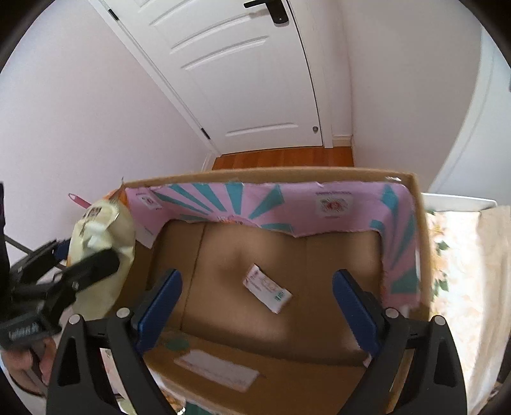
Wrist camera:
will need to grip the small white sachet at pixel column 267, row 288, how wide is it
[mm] roughly 26 millimetres
